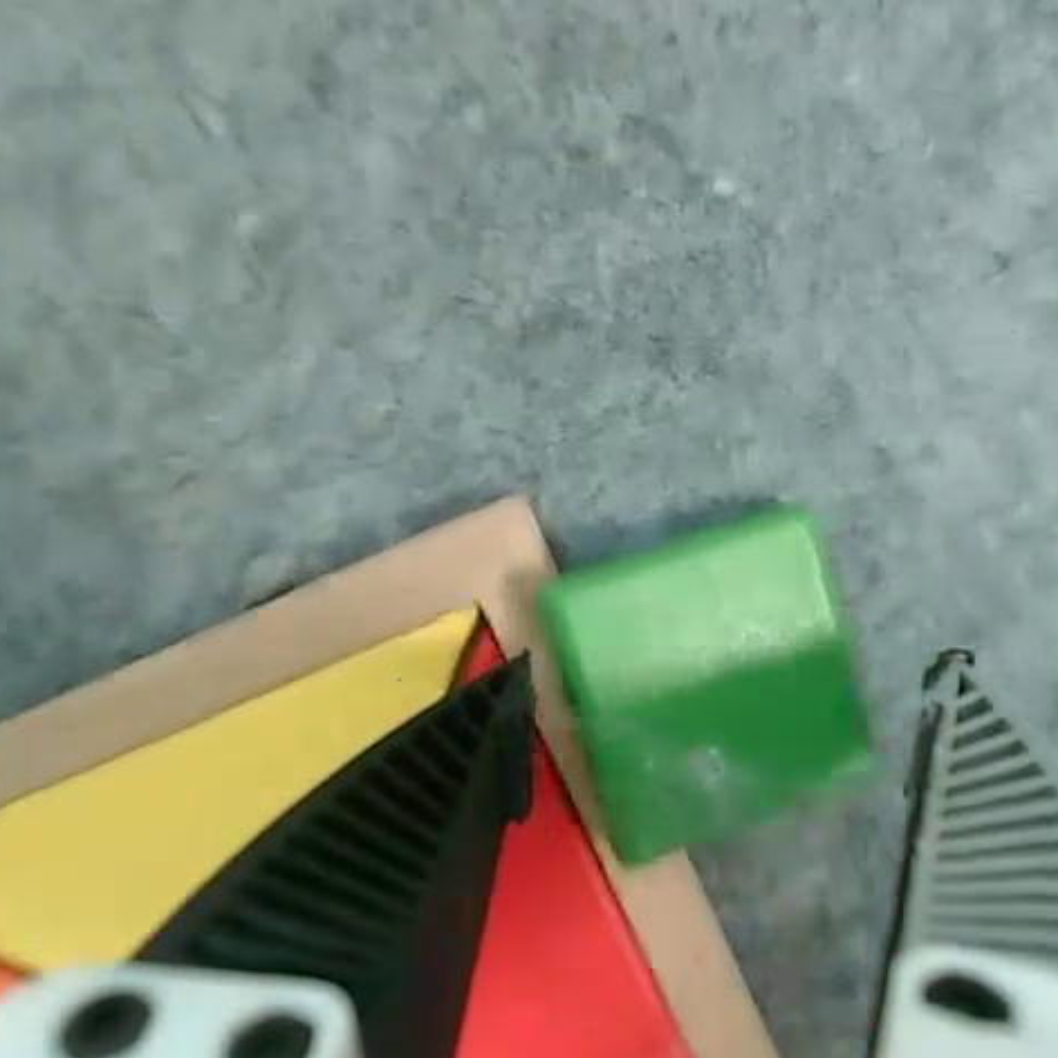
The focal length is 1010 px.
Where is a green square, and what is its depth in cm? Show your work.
Location: (702, 648)
Endpoints: (671, 543), (755, 820)
Size in pixels = sqrt((755 - 671)^2 + (820 - 543)^2) = 289 px
Real size ≈ 3.6 cm
Distance = focal length * real size / size in pixels = 1010 * 3.6 / 289 = 12.6 cm
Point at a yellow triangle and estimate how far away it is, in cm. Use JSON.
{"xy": [66, 875], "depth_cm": 13.5}
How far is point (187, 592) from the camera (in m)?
0.140
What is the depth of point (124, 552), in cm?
14.0
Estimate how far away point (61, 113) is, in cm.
13.3
